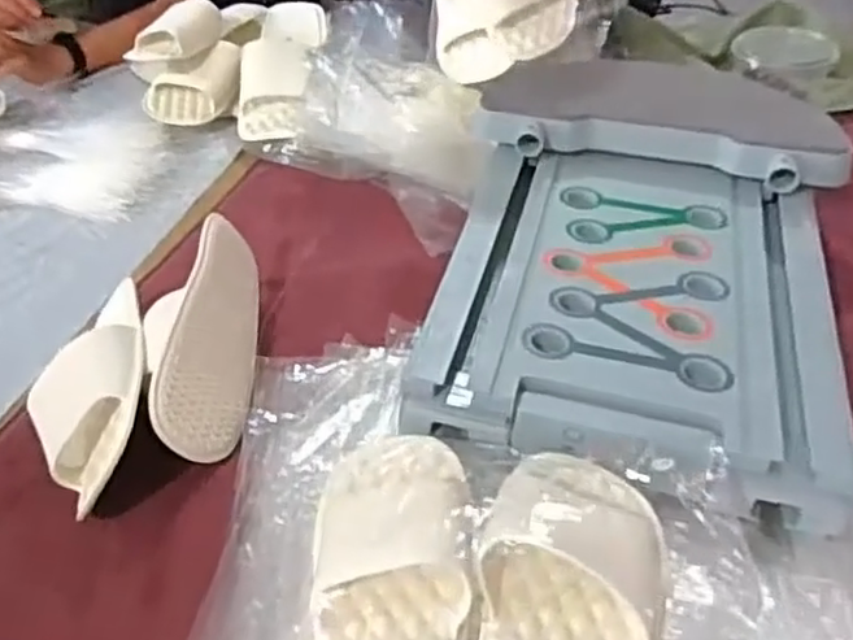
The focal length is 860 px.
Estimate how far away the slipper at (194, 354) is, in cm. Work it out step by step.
Opposite edges: (208, 216), (208, 465)
Physical span parallel to the image plane ~ 21.2 cm
Span in pixels = 465 - 216 = 249 px
Depth = focal length * physical span / span in pixels = 860 * 21.2 / 249 = 73.2 cm
